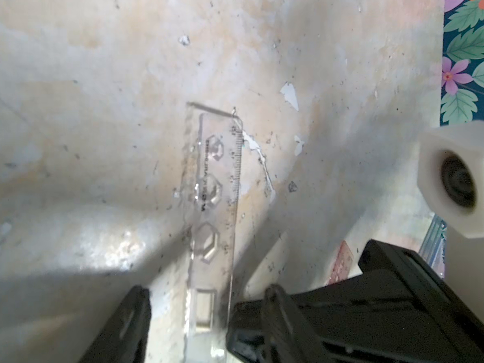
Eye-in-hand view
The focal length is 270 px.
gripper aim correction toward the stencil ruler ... 0 centimetres to the right and 3 centimetres up
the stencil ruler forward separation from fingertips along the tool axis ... 3 centimetres
